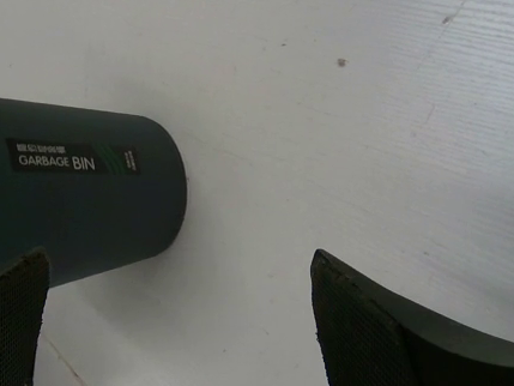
Looking down from my wrist, is the bin at pixel <56, 200> off to my left? (Y/N)

Y.

What is the remaining forward travel for the fingers to reach the bin at pixel <56, 200> (m)?

0.128

